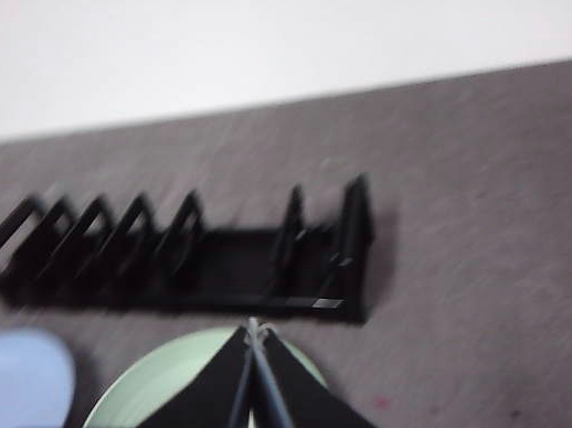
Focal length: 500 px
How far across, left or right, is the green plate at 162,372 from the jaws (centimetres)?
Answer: Looks like 8.3 centimetres left.
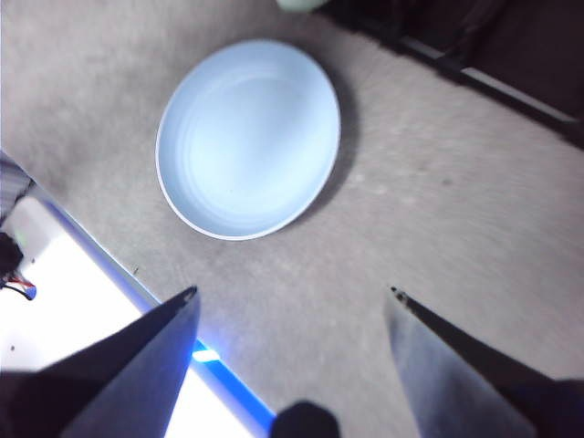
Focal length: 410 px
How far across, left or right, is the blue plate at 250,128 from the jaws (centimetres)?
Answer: Looks like 4.9 centimetres left.
